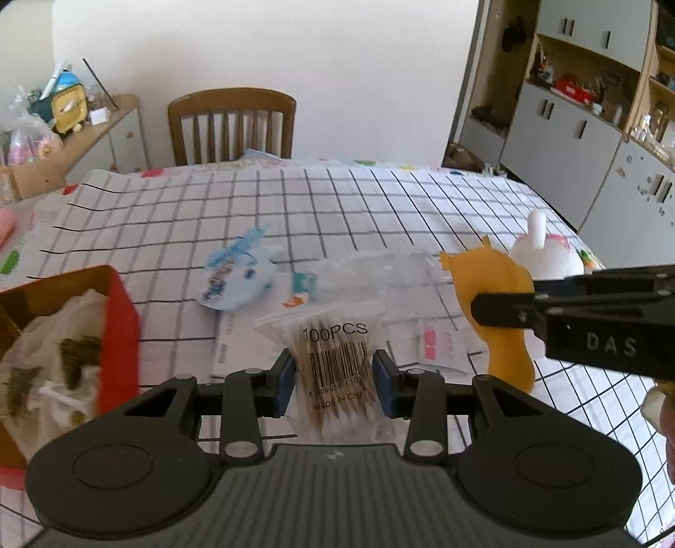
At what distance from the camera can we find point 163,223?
36.6 centimetres

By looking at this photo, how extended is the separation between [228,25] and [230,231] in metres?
0.889

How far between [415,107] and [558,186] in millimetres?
1417

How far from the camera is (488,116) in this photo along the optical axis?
92.37 inches

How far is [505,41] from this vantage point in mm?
1956

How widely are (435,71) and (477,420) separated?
52.32 inches

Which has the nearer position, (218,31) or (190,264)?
(190,264)

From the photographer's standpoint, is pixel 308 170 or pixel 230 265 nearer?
pixel 230 265

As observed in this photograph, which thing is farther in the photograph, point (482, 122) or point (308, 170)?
point (482, 122)

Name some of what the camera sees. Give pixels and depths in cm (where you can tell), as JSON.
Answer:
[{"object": "red box", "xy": [122, 320], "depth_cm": 21.5}, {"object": "blue-white soft packet", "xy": [236, 278], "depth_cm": 26.5}, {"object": "wooden chair", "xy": [232, 122], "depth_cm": 96.5}, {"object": "clear plastic bag", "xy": [371, 273]}]

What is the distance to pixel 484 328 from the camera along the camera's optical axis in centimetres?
17.5

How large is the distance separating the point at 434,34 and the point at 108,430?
1.358 meters

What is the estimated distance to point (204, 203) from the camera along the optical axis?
40.5 centimetres

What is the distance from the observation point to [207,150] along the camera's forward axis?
1006 millimetres

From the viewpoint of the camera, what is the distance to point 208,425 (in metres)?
0.204

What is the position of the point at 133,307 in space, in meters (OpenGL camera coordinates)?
(-0.188, -0.025, -0.251)

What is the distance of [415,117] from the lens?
1150mm

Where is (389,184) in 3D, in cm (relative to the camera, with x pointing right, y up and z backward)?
(8.8, 15.5, -49.1)
